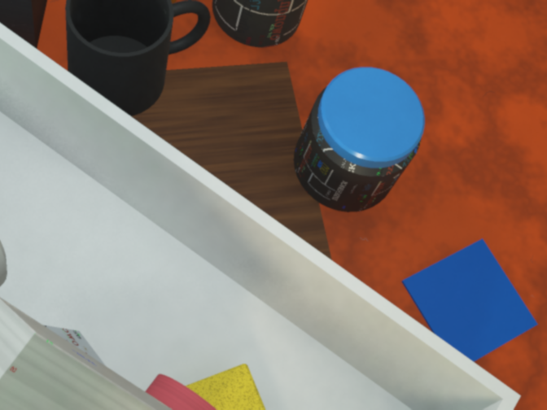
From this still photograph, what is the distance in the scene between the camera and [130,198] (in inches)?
28.24

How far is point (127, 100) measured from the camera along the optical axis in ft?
2.415

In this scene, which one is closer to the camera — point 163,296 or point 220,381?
point 220,381

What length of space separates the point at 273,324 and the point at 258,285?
3.5cm

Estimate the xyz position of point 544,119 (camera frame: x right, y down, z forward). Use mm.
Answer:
(241, -76, 833)

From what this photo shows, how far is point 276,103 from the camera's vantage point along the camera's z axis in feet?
2.594

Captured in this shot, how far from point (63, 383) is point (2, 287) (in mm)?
286

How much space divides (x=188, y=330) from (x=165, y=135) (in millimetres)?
163

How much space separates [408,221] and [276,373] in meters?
0.171

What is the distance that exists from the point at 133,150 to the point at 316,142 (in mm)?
138

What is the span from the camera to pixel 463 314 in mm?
742

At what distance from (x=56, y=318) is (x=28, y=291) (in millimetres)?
28

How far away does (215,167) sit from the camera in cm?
75.7

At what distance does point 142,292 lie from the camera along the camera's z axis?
0.704 metres

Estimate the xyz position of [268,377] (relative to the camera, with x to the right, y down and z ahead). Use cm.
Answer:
(-0.4, 12.7, 69.5)

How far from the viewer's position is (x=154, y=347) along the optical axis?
0.689 meters

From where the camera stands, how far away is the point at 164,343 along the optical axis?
69.1 centimetres

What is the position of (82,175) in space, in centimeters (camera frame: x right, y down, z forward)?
(-14.7, -2.3, 73.2)

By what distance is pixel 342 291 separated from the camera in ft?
2.025
